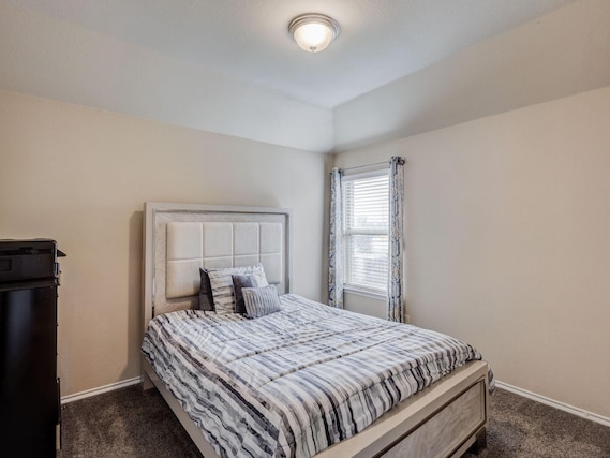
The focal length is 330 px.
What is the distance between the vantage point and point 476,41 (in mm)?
2367

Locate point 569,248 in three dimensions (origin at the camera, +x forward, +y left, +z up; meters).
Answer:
(2.52, -2.05, -0.15)

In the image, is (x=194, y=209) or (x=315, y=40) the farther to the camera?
(x=194, y=209)

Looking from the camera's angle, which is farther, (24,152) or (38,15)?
(24,152)

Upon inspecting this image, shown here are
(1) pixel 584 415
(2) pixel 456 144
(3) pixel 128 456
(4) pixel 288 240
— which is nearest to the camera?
(3) pixel 128 456

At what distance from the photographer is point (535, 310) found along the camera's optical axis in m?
2.69

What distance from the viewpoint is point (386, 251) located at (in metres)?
3.88

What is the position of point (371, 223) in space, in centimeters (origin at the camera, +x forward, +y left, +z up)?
(404, -83, 7)

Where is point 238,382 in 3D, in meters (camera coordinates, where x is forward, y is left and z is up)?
(1.65, 0.34, -0.78)

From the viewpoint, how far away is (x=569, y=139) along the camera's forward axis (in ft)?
8.24

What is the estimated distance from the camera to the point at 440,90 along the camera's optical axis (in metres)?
2.89

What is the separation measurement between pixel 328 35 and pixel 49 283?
2225 mm

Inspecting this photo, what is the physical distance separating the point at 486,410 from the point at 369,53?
268 cm

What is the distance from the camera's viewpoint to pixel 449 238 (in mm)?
3243

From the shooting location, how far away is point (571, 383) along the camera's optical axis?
2.49 metres

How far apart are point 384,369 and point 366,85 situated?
254cm

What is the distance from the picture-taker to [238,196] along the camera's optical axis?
3630 millimetres

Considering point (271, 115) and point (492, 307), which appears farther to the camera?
point (271, 115)

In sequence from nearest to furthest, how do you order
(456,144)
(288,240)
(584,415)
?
(584,415) < (456,144) < (288,240)

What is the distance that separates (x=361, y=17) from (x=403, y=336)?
2158 millimetres

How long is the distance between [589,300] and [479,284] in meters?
0.78

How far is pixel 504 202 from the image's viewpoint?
287 cm

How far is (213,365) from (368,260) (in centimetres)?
261
